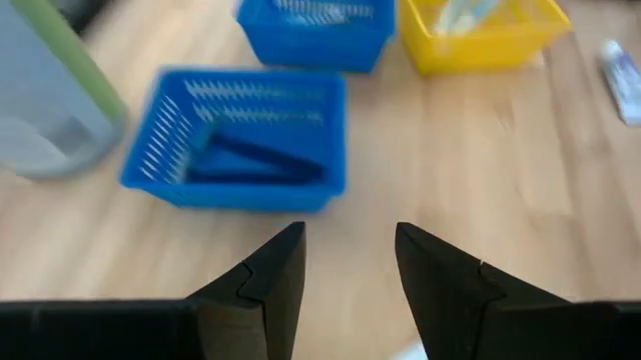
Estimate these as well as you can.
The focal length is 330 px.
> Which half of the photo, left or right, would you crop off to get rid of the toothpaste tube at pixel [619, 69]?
right
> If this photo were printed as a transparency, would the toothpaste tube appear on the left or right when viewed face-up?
right
